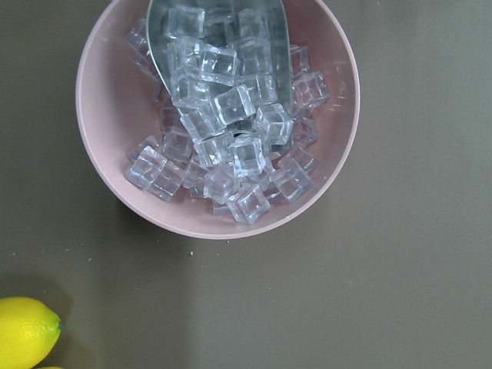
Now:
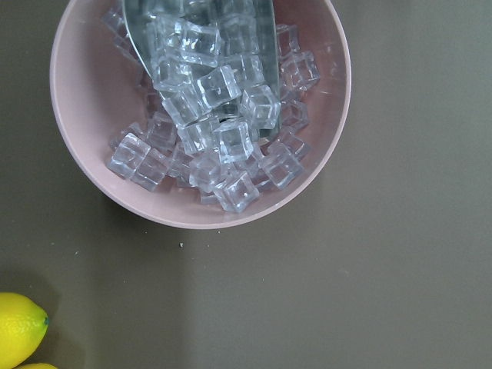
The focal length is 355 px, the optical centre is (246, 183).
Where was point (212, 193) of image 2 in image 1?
[225, 204]
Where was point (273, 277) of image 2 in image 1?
[280, 287]
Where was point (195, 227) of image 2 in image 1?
[209, 237]
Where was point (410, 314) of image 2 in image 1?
[413, 325]
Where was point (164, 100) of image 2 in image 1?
[182, 116]
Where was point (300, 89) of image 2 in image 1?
[309, 107]
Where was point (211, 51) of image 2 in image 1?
[229, 72]
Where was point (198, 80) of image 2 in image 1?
[215, 98]
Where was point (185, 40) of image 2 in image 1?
[204, 60]
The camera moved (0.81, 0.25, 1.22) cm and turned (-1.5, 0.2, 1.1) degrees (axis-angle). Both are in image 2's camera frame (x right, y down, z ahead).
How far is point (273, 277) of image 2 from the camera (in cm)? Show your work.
In image 1: (280, 287)
Lens distortion: small
With the camera's turn undone = (280, 287) rotated by (1.5, -0.2, -1.1) degrees = (280, 276)
Shift in x = 280 - 273 = 7 px, too small to triangulate
Depth ≈ 34.1 cm
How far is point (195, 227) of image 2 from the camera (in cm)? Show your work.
In image 1: (209, 237)
Lens distortion: small
With the camera's turn undone = (209, 237) rotated by (1.5, -0.2, -1.1) degrees = (209, 228)
Shift in x = 209 - 195 = 14 px
Pixels from centre = 209 - 246 = -37 px
Depth = (focal length * move right - pixels from centre * move ahead) / shift = (355 * 0.81 - (-37) * 1.22) / 14 = (287.55 - (-45.14)) / 14 = 332.69 / 14 = 23.8 cm
